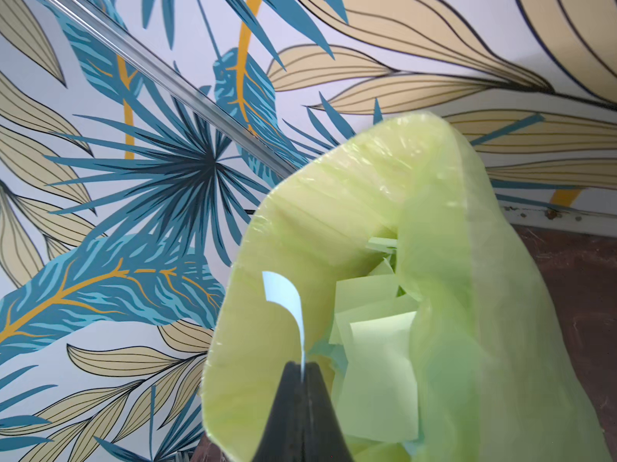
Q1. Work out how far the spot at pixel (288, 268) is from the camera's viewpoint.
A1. roughly 28.8 cm

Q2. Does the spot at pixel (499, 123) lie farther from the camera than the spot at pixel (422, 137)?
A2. yes

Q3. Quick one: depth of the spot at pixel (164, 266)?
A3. roughly 57.3 cm

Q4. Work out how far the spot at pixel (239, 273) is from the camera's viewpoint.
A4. roughly 25.5 cm

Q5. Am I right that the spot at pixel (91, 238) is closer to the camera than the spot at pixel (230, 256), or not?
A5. yes

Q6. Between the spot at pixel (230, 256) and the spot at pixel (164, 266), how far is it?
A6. roughly 15.2 cm

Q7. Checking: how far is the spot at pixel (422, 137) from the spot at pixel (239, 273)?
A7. roughly 19.1 cm

